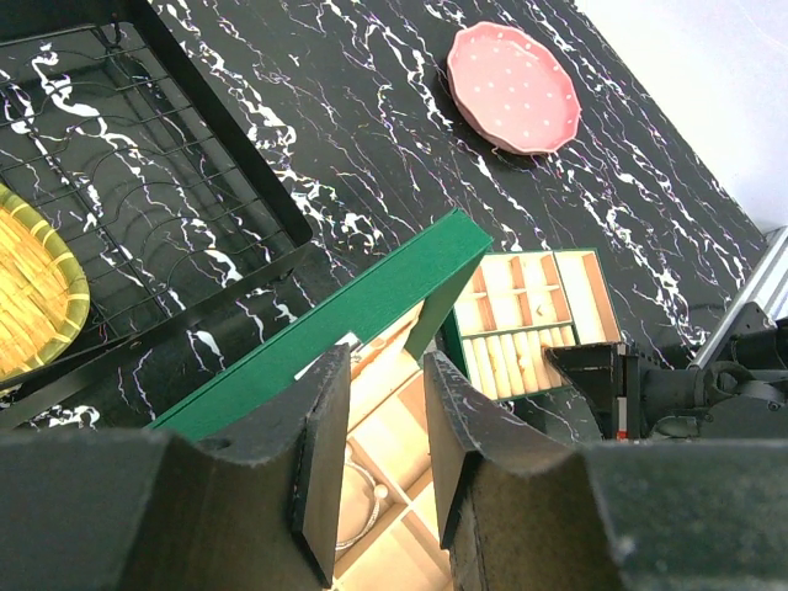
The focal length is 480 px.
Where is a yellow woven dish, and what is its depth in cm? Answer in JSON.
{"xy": [44, 301], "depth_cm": 32.9}
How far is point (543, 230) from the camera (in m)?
0.582
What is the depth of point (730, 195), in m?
0.765
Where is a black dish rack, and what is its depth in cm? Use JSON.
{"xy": [121, 144], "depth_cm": 42.3}
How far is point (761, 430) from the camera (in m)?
0.299
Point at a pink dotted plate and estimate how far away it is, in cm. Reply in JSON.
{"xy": [512, 91], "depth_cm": 62.3}
